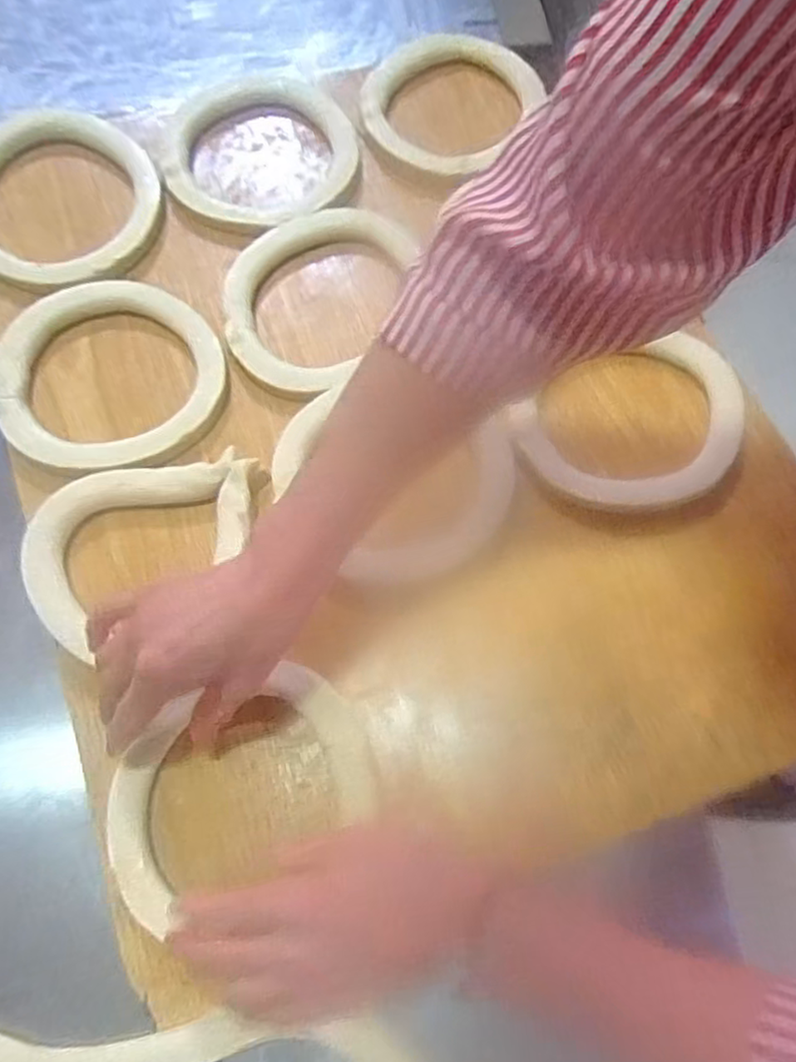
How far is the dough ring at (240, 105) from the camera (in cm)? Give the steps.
Opposite edges: (161, 157), (360, 157)
Physical size ~ 17.4 cm
Size in the image = 360 - 161 = 199 px
Focal length ~ 660 px
Depth = focal length * physical size / size in the image = 660 * 17.4 / 199 = 57.7 cm
